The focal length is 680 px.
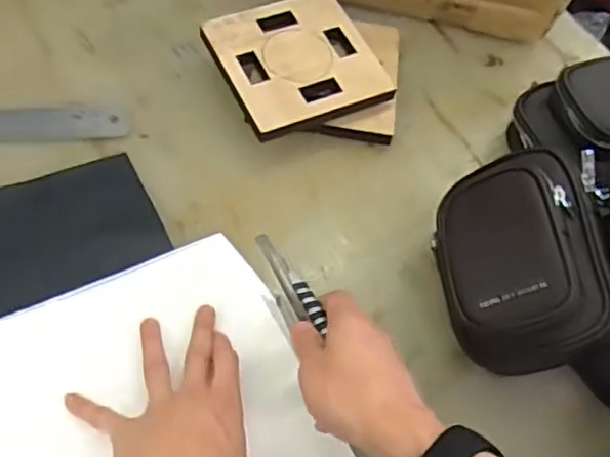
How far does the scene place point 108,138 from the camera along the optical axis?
2.156ft

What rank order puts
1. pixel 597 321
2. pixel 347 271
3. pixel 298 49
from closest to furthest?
pixel 597 321 < pixel 347 271 < pixel 298 49

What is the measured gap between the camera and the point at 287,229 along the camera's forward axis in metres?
0.634

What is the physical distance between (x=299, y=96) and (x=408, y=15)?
0.216 meters

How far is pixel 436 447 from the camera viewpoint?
0.381 metres

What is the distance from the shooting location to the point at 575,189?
541 millimetres

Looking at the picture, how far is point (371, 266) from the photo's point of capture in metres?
0.630

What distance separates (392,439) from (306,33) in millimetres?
444

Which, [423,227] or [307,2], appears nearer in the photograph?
[423,227]

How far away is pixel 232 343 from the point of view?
556 millimetres

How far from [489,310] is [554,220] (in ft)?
0.273

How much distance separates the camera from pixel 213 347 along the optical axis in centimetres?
54.2

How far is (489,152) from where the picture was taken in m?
0.711

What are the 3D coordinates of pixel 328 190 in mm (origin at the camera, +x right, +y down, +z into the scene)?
(23, -38, 663)

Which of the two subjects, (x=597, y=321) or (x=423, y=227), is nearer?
(x=597, y=321)

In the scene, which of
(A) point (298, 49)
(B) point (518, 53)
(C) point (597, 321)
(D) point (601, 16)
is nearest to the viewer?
(C) point (597, 321)

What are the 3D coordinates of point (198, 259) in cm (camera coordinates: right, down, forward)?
(-9.4, 2.8, 60.0)

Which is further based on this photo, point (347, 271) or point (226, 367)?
point (347, 271)

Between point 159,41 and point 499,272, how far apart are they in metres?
0.439

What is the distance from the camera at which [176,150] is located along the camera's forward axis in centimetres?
66.6

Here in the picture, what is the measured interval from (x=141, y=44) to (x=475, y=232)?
1.352ft

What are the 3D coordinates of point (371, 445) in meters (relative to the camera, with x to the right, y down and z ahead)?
(0.039, 0.128, 0.405)

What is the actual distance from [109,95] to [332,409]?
42.2 cm
